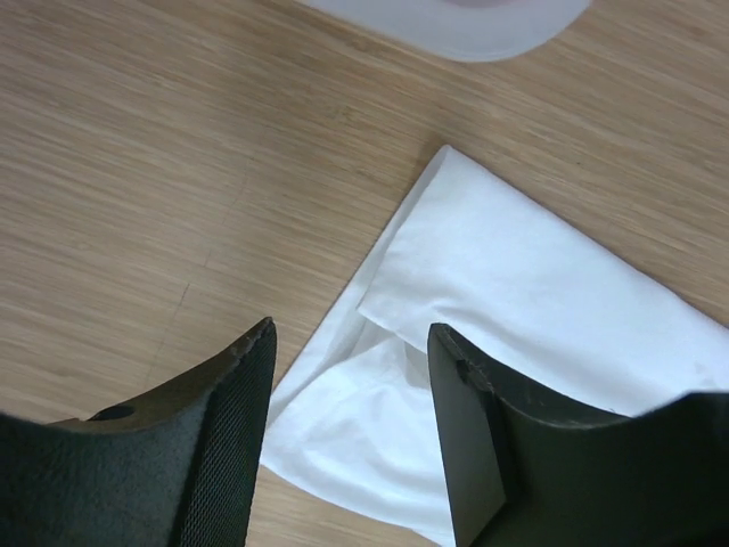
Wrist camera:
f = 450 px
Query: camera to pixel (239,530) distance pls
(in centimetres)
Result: 10 centimetres.
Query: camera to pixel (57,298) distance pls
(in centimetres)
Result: 27 centimetres.
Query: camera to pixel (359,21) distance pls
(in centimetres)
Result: 12 centimetres.
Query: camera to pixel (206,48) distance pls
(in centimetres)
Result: 22 centimetres.
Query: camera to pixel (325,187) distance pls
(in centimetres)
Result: 24 centimetres.
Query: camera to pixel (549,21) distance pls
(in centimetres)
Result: 12 centimetres.
